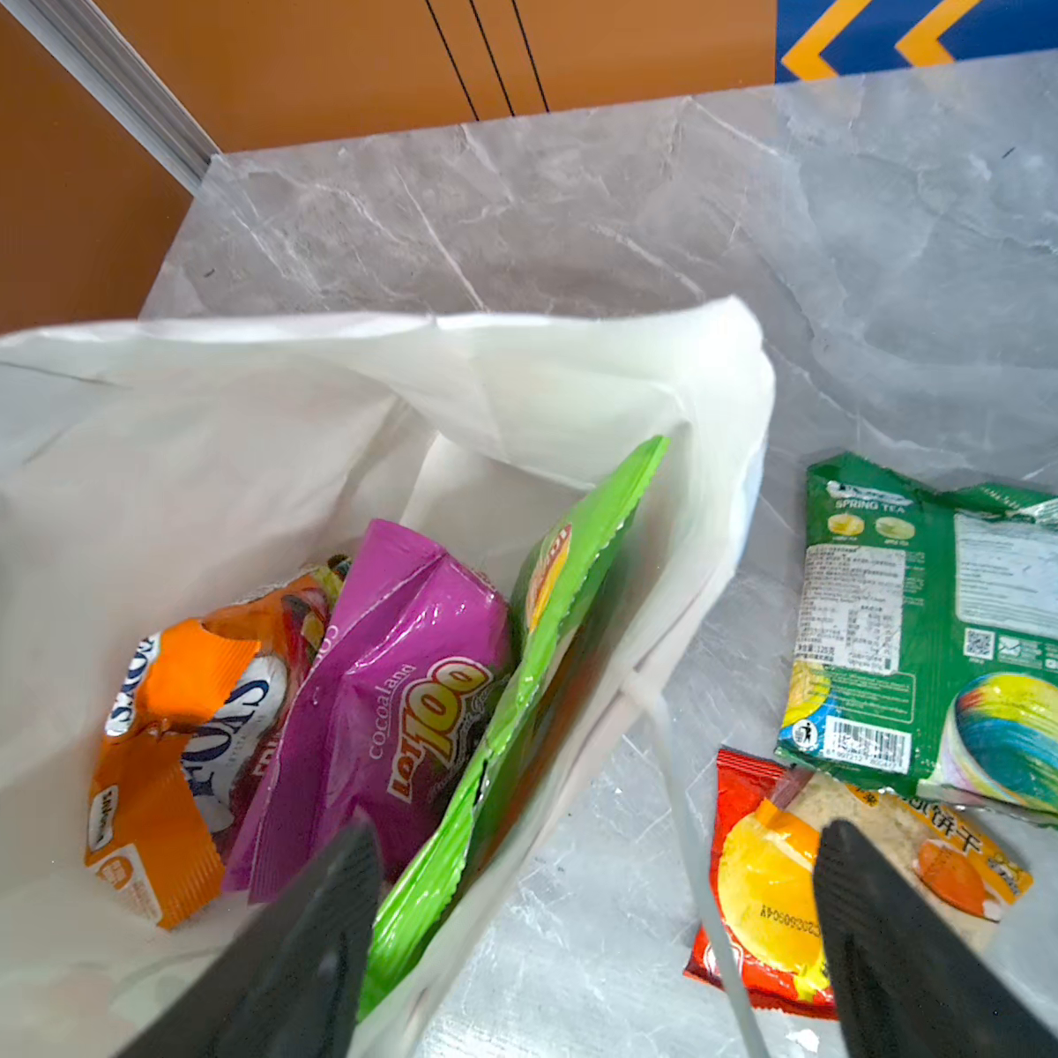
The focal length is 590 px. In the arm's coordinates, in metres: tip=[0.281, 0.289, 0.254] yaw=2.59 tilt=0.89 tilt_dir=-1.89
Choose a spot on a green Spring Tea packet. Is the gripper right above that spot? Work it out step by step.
Green Spring Tea packet: pixel (933, 642)
Where the gripper would land: (715, 796)
Error right in the picture: about 0.108 m
Error up in the picture: about 0.063 m
Picture right, in the arm's axes = (cos(yaw), sin(yaw)) = (cos(2.59), sin(2.59)) = (-0.852, 0.524)
Picture up, in the arm's axes = (-sin(yaw), cos(yaw)) = (-0.524, -0.852)
Move = error right * picture right + error up * picture up = 0.108 * (-0.852, 0.524) + 0.063 * (-0.524, -0.852) = (-0.125, 0.003) m
Target = tip + move = (0.281, 0.289) + (-0.125, 0.003) = (0.156, 0.292) m
Distance to move = sqrt((-0.125)^2 + 0.003^2) = 0.125 m
Lined up (within 0.02 m)? 0.125 >= 0.02, so no
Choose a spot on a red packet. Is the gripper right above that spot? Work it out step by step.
Red packet: pixel (767, 880)
Where the gripper would land: (715, 796)
Error right in the picture: about 0.021 m
Error up in the picture: about -0.033 m
Picture right, in the arm's axes = (cos(yaw), sin(yaw)) = (cos(2.59), sin(2.59)) = (-0.852, 0.524)
Picture up, in the arm's axes = (-sin(yaw), cos(yaw)) = (-0.524, -0.852)
Move = error right * picture right + error up * picture up = 0.021 * (-0.852, 0.524) + (-0.033) * (-0.524, -0.852) = (-0.001, 0.039) m
Target = tip + move = (0.281, 0.289) + (-0.001, 0.039) = (0.280, 0.328) m
Distance to move = sqrt((-0.001)^2 + 0.039^2) = 0.039 m
Lined up (within 0.02 m)? 0.039 >= 0.02, so no
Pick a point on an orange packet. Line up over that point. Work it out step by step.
Orange packet: pixel (172, 733)
Where the gripper would land: (715, 796)
Error right in the picture: about -0.179 m
Error up in the picture: about 0.025 m
Picture right, in the arm's axes = (cos(yaw), sin(yaw)) = (cos(2.59), sin(2.59)) = (-0.852, 0.524)
Picture up, in the arm's axes = (-sin(yaw), cos(yaw)) = (-0.524, -0.852)
Move = error right * picture right + error up * picture up = -0.179 * (-0.852, 0.524) + 0.025 * (-0.524, -0.852) = (0.139, -0.115) m
Target = tip + move = (0.281, 0.289) + (0.139, -0.115) = (0.420, 0.174) m
Distance to move = sqrt(0.139^2 + (-0.115)^2) = 0.180 m
Lined up to begin with (within 0.02 m)? 0.180 >= 0.02, so no
